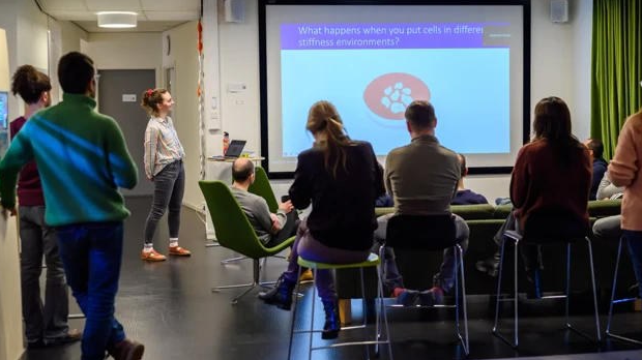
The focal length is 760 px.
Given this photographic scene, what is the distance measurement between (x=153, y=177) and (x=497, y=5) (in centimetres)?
417

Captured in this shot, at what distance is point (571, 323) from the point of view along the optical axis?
4.45m

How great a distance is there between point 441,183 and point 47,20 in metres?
6.57

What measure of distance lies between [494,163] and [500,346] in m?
4.54

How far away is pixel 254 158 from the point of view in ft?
23.9

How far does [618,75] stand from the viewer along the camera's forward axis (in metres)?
7.53

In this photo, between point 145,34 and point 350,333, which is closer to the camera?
point 350,333

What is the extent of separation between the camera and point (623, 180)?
341cm

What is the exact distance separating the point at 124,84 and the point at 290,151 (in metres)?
4.95

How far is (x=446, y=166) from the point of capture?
3791mm

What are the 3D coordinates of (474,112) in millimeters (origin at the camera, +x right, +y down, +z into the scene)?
(1674, -738, 8246)

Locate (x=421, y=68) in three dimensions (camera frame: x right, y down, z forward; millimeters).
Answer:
(1084, -1195, 8132)

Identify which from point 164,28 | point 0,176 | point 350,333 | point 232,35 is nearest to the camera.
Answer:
point 0,176

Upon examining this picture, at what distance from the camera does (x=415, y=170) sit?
3.76m

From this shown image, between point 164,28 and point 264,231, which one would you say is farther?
point 164,28

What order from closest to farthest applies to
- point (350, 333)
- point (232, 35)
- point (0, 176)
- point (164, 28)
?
point (0, 176) → point (350, 333) → point (232, 35) → point (164, 28)

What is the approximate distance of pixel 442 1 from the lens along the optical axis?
8.09m

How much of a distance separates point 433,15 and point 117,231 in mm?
5724

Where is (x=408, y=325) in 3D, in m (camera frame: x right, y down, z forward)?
(0.51, 0.85, 4.44)

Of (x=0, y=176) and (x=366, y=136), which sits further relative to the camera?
(x=366, y=136)

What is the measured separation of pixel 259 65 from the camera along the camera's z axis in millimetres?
7871

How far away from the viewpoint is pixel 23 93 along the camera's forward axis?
3.74 meters

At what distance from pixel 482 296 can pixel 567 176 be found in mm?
1480
